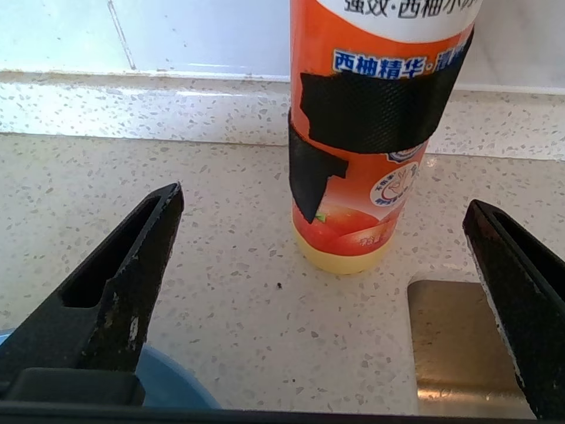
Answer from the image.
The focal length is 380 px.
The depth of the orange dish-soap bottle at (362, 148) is 125 mm.
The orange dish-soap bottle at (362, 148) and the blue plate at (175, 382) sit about 105 mm from each other.
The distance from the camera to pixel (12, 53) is 244 mm.
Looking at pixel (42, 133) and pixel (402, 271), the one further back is pixel (42, 133).
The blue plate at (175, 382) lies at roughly 137 mm from the camera.
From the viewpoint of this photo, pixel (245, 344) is 176 mm away.
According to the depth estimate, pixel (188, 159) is 256 mm from the camera.
